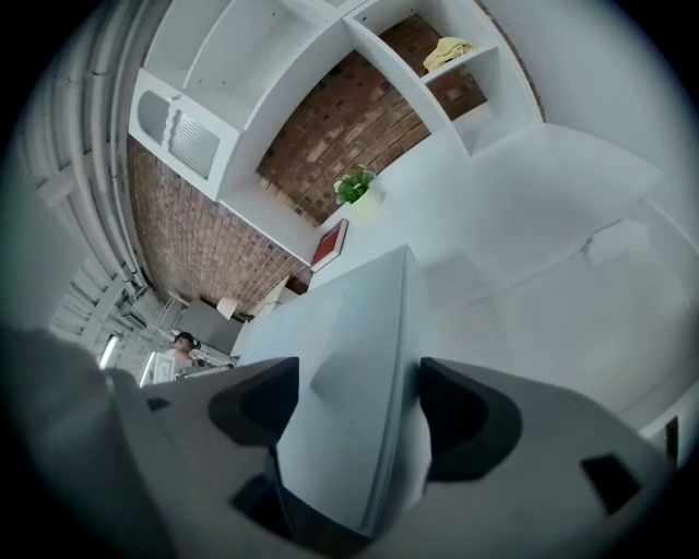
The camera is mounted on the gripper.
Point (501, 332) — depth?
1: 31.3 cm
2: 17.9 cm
2: 17.9 cm
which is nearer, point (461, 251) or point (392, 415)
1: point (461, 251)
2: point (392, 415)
2: point (392, 415)
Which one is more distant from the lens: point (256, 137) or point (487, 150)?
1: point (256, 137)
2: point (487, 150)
1: point (256, 137)
